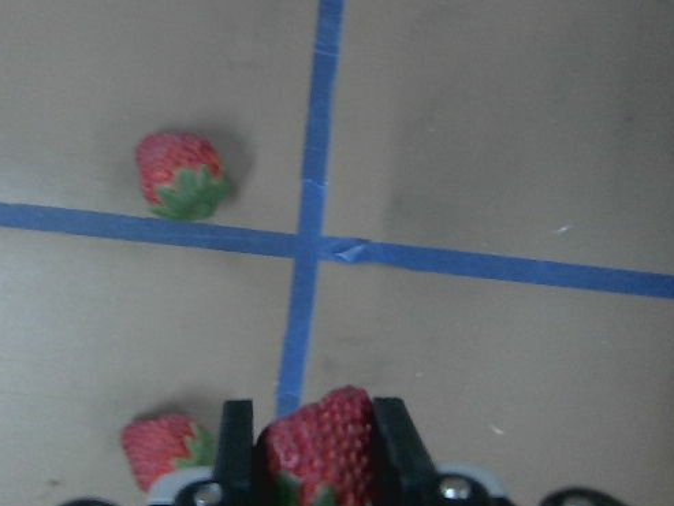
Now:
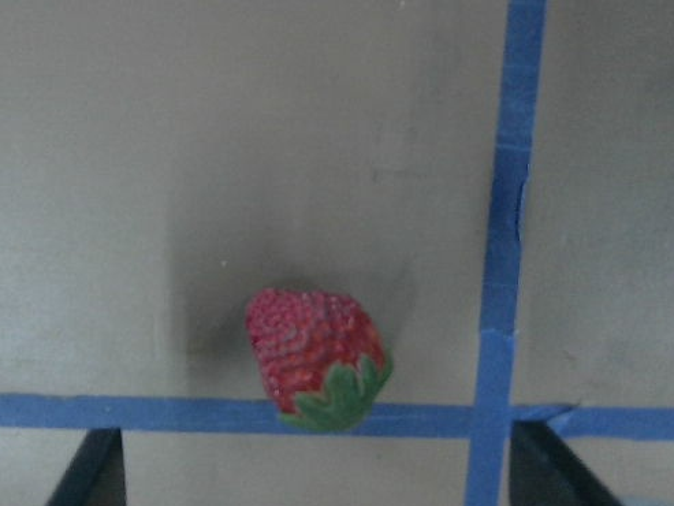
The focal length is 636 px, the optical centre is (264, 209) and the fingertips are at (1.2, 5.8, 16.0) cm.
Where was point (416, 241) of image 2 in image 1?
[258, 114]
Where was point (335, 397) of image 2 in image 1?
[181, 187]
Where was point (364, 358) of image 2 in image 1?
[202, 166]
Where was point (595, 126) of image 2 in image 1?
[381, 41]
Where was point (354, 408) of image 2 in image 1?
[194, 198]
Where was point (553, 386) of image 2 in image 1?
[351, 224]
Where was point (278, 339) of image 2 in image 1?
[149, 154]
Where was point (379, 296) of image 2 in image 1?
[231, 151]
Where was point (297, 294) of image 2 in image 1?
[167, 133]
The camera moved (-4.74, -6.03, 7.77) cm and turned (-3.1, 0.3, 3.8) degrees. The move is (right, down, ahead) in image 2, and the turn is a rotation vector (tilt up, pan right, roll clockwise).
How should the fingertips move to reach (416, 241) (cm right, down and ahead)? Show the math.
In image 1: (258, 114)
Lens distortion: small
Corrected for the turn = (258, 114) rotated by (3.1, -0.3, -3.8) degrees = (247, 79)
Disparity in x = 247 - 416 = -169 px
Pixels from centre = 247 - 264 = -17 px
Depth = (focal length × move right - pixels from centre × move ahead) / disparity = (636 × (-4.74) - (-17) × 7.77) / (-169) = (-3014.64 - (-132.09)) / (-169) = -2882.55 / (-169) = 17.1 cm
Right of the camera = (x - centre x) × depth / focal length = (416 - 264) × 17.1 / 636 = 4.1 cm
Down from the camera = (y - centre y) × depth / focal length = (241 - 209) × 17.1 / 636 = 0.9 cm
Offset = (right, down, depth) - fingertips = (4.1, 0.9, 17.1) - (1.2, 5.8, 16.0) = (2.9, -4.9, 1.1) cm
Between the fingers? no
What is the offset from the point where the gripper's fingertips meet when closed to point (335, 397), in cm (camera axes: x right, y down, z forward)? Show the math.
In image 1: (181, 187)
Lens distortion: small
Corrected for the turn = (181, 187) rotated by (3.1, -0.3, -3.8) degrees = (175, 158)
Disparity in y = 158 - 397 = -239 px
Pixels from centre = 158 - 209 = -51 px
Depth = (focal length × move down - pixels from centre × move ahead) / disparity = (636 × (-6.03) - (-51) × 7.77) / (-239) = (-3835.08 - (-396.27)) / (-239) = -3438.81 / (-239) = 14.4 cm
Right of the camera = (x - centre x) × depth / focal length = (335 - 264) × 14.4 / 636 = 1.6 cm
Down from the camera = (y - centre y) × depth / focal length = (397 - 209) × 14.4 / 636 = 4.3 cm
Offset = (right, down, depth) - fingertips = (1.6, 4.3, 14.4) - (1.2, 5.8, 16.0) = (0.4, -1.5, -1.6) cm
Between the fingers? maybe
